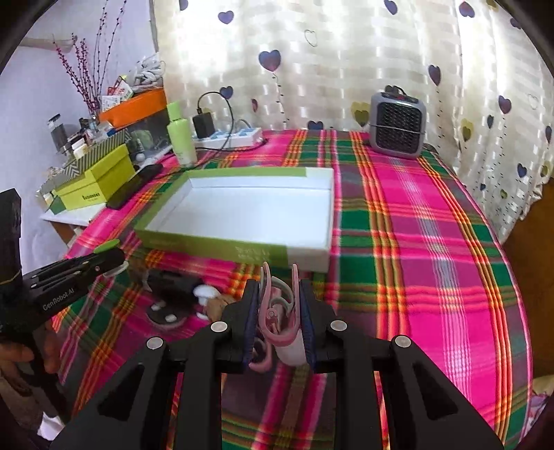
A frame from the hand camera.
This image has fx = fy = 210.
How far does the small grey heater lie from the point of view of this shot? Answer in centimeters. Roughly is fine. If it isn't there, say "NOT_FOUND".
It's 32 centimetres away.
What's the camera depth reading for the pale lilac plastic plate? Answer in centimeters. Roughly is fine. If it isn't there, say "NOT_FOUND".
NOT_FOUND
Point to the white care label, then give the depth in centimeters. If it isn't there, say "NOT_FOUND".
NOT_FOUND
